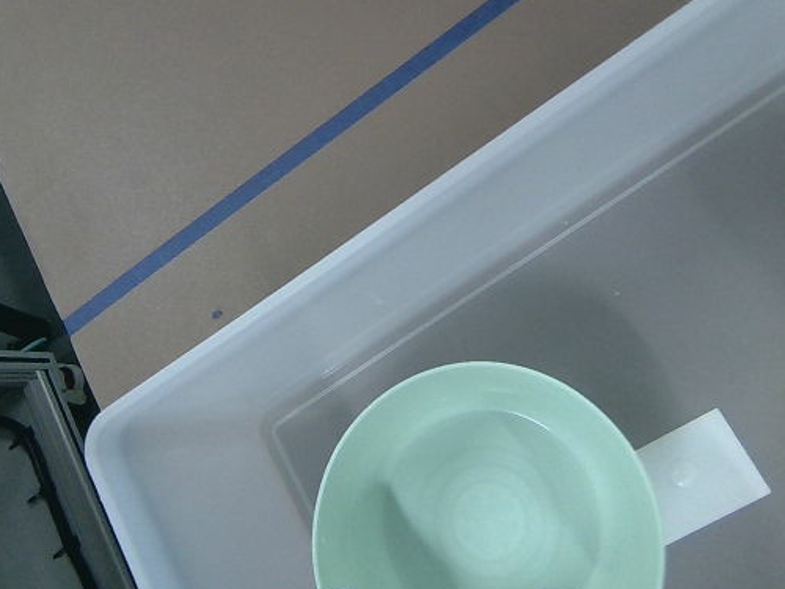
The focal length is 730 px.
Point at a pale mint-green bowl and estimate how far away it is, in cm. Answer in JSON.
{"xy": [481, 489], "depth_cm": 28.5}
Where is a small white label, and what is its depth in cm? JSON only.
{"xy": [704, 476], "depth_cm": 27.7}
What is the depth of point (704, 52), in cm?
23.6
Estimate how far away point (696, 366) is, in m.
0.285
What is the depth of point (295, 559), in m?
0.311
